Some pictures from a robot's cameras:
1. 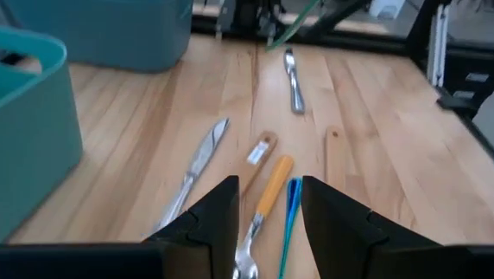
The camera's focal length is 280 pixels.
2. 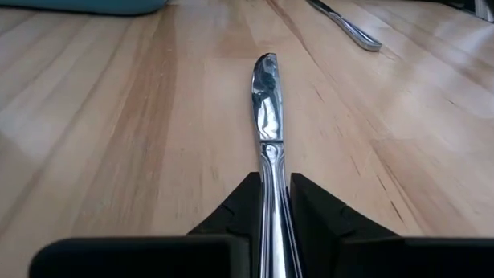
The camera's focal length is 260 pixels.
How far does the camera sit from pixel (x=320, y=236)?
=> It's roughly 6.7 cm from the lens.
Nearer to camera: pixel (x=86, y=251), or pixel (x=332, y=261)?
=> pixel (x=86, y=251)
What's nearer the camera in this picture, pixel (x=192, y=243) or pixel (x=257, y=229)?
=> Pixel (x=192, y=243) is in front.
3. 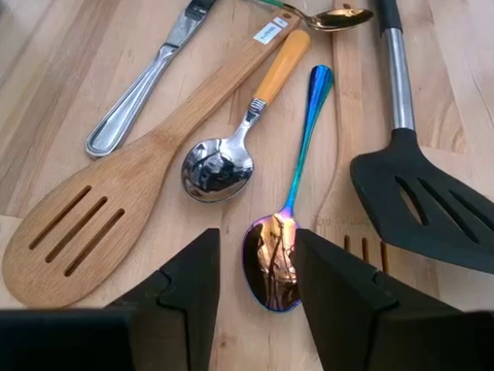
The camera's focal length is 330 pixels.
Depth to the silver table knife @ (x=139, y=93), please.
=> Its depth is about 22.9 cm.
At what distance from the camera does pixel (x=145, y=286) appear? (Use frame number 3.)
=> I'd estimate 6.8 cm.
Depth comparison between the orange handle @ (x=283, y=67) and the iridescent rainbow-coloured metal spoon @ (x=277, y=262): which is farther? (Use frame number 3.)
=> the orange handle
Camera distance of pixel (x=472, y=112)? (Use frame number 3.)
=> It's 28.8 cm away.
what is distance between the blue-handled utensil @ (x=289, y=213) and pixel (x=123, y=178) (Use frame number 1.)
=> 18.0 cm
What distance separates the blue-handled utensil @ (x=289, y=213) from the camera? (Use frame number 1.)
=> 28.3 cm or so.
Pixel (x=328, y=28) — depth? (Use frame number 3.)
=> I'd say 27.8 cm.
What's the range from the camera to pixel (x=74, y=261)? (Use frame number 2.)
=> Depth: 3.6 cm.
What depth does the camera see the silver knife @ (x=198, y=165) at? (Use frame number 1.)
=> That's 31.9 cm.
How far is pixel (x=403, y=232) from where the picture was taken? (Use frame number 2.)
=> Its depth is about 11.6 cm.
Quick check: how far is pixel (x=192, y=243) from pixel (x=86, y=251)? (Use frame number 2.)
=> Somewhere around 1.4 cm.
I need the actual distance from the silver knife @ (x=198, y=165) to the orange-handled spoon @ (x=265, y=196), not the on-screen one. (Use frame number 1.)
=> That's roughly 8.6 cm.
